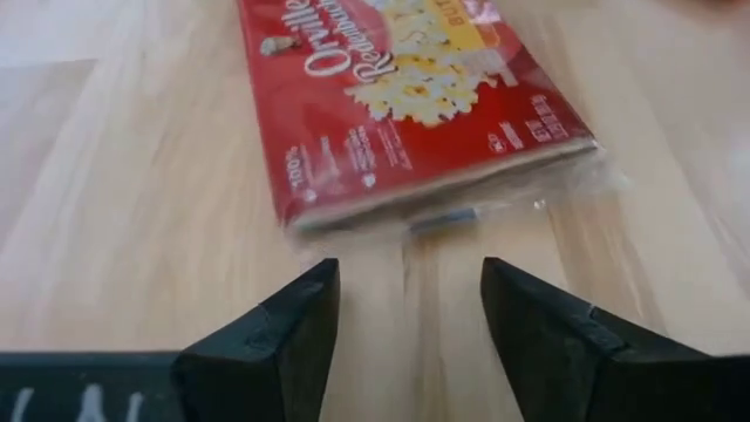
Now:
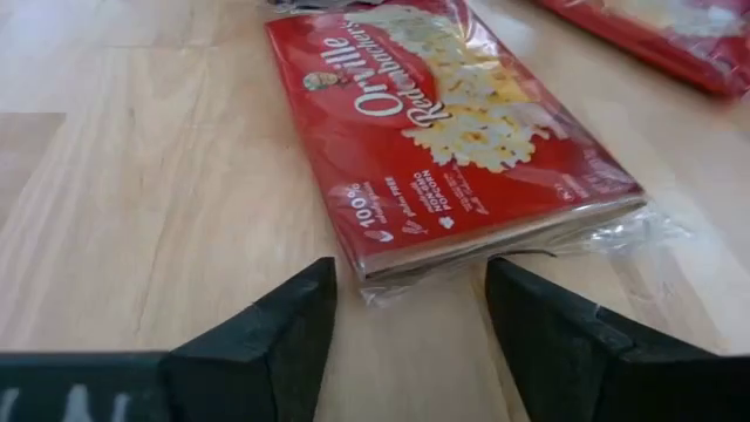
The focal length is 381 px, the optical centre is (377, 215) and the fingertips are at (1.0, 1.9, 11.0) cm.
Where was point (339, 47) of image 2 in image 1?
[299, 9]
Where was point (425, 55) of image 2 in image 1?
[384, 7]
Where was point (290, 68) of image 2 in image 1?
[252, 33]
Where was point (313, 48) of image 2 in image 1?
[275, 12]
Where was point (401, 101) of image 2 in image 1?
[349, 57]
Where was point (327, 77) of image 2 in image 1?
[283, 41]
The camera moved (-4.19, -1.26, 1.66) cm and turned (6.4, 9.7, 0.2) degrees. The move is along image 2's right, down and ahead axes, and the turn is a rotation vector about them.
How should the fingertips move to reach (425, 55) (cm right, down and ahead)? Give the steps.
Match in image 1: (384, 7)
Lens distortion: small
Without the rotation = (384, 7) rotated by (-6.4, -9.7, -0.2) degrees = (320, 57)
Parallax in x = 320 - 425 = -105 px
Pixels from centre = 320 - 377 = -57 px
Depth = (focal length · move right - pixels from centre · move ahead) / parallax = (381 · (-4.19) - (-57) · 1.66) / (-105) = (-1596.39 - (-94.62)) / (-105) = -1501.77 / (-105) = 14.3 cm
Right of the camera = (x - centre x) · depth / focal length = (425 - 377) · 14.3 / 381 = 1.8 cm
Down from the camera = (y - centre y) · depth / focal length = (55 - 215) · 14.3 / 381 = -6.0 cm
Offset = (right, down, depth) - fingertips = (1.8, -6.0, 14.3) - (1.0, 1.9, 11.0) = (0.8, -7.9, 3.3) cm
Is that point where the fingertips would close? no
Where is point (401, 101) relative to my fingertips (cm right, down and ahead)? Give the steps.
Match in image 1: (349, 57)
Lens distortion: small
Without the rotation = (349, 57) rotated by (-6.4, -9.7, -0.2) degrees = (285, 102)
Parallax in x = 285 - 401 = -116 px
Pixels from centre = 285 - 377 = -92 px
Depth = (focal length · move right - pixels from centre · move ahead) / parallax = (381 · (-4.19) - (-92) · 1.66) / (-116) = (-1596.39 - (-152.72)) / (-116) = -1443.67 / (-116) = 12.4 cm
Right of the camera = (x - centre x) · depth / focal length = (401 - 377) · 12.4 / 381 = 0.8 cm
Down from the camera = (y - centre y) · depth / focal length = (101 - 215) · 12.4 / 381 = -3.7 cm
Offset = (right, down, depth) - fingertips = (0.8, -3.7, 12.4) - (1.0, 1.9, 11.0) = (-0.2, -5.6, 1.4) cm
Is that point where the fingertips would close? no
